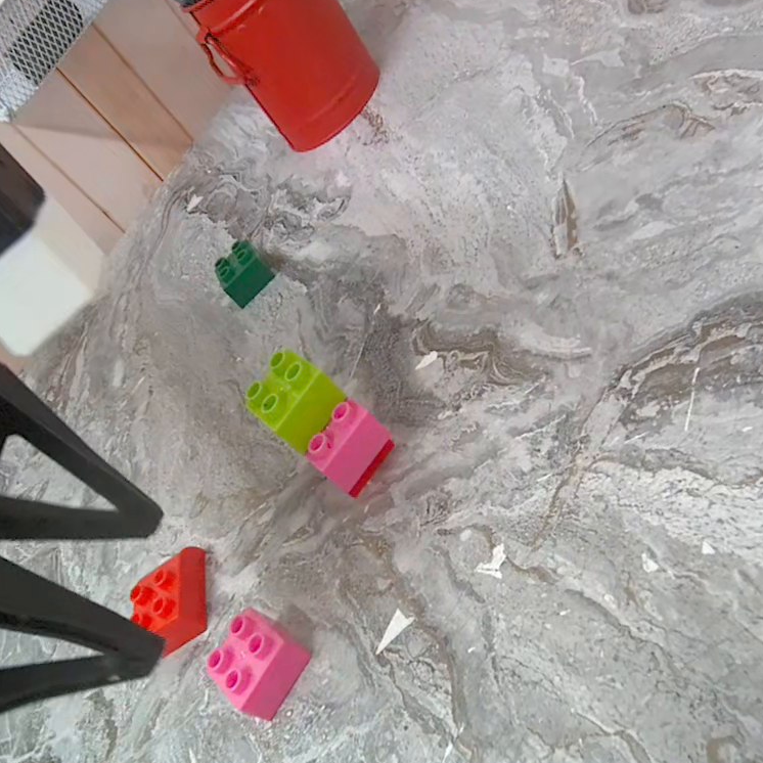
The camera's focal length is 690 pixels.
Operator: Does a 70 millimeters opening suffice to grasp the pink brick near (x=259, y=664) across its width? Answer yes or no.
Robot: yes
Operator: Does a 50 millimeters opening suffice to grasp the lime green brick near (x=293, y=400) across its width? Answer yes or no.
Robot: yes
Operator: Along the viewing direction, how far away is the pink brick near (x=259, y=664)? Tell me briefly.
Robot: 292 millimeters, roughly.
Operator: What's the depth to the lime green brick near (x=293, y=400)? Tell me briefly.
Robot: Its depth is about 298 millimeters.
